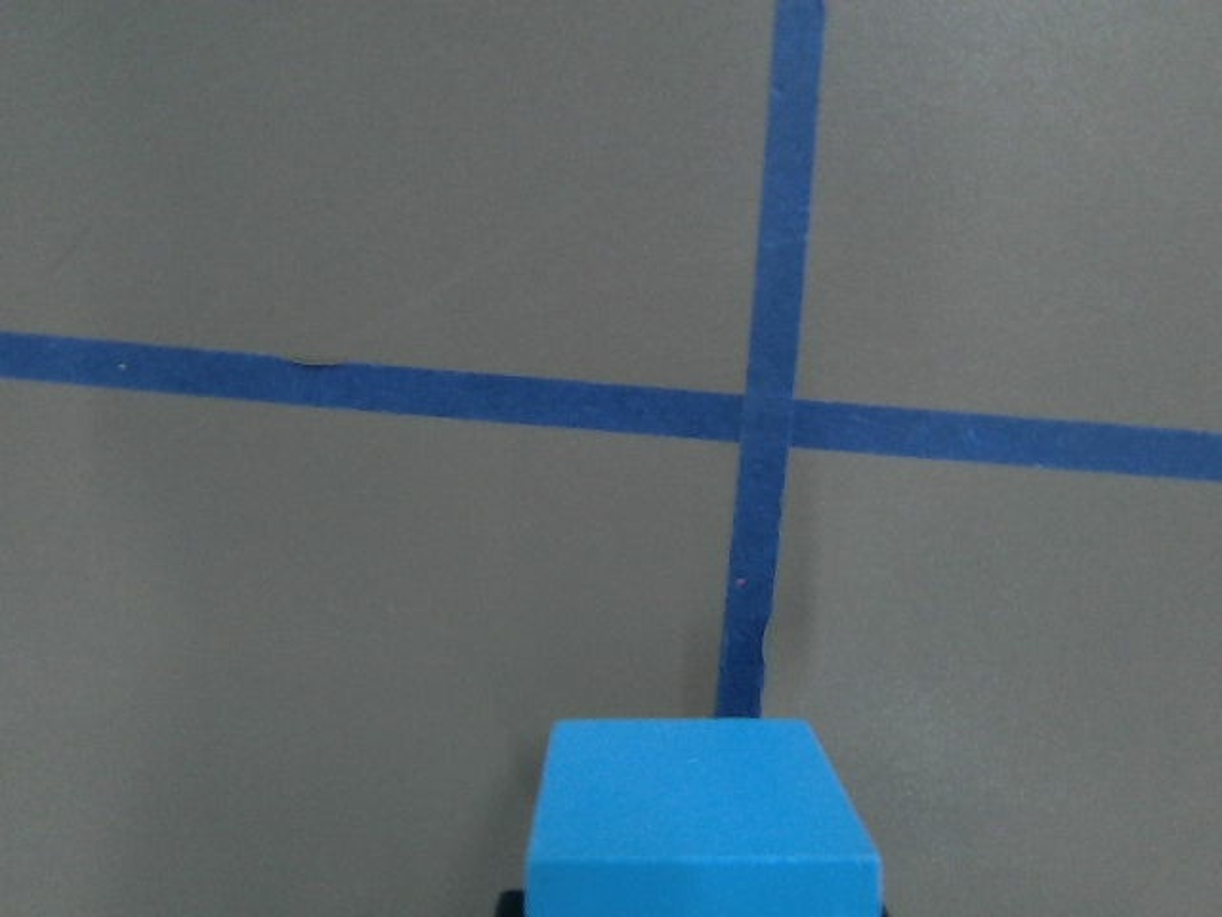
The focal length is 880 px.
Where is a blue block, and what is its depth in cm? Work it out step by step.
Position in the image: (663, 816)
Edge pixels: (535, 817), (858, 817)
Size in pixels = 858 − 535 = 323 px
Physical size ≈ 4.7 cm
Distance = focal length × physical size / size in pixels = 880 × 4.7 / 323 = 12.8 cm
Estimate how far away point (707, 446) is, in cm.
18.5
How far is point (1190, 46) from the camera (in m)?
0.17
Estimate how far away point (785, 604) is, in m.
0.19
